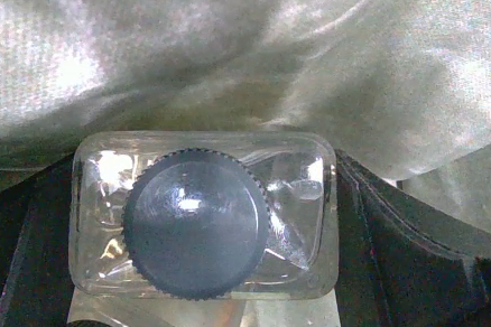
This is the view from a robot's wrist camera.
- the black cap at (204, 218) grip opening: 3.1cm.
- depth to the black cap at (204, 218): 9.4cm.
